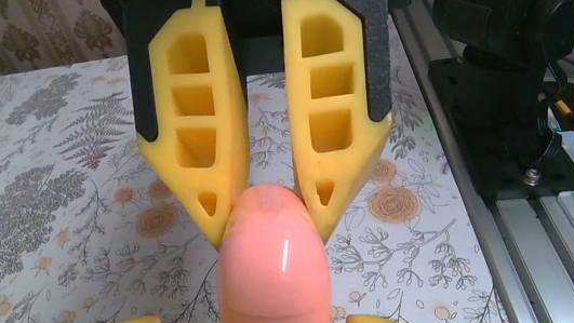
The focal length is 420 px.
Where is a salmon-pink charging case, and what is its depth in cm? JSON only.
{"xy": [275, 277], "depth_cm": 7.9}
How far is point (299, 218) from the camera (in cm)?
8.8
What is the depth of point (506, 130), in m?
0.352
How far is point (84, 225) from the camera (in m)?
0.393
